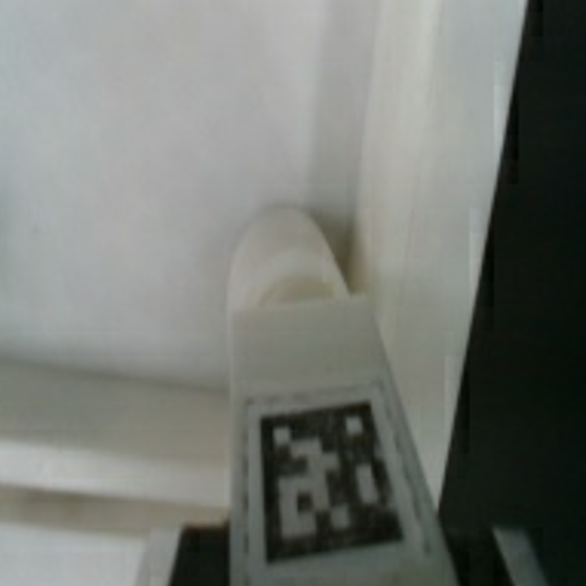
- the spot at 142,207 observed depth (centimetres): 13.5
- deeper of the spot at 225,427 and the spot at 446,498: spot at 446,498
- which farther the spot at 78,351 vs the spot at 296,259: spot at 78,351
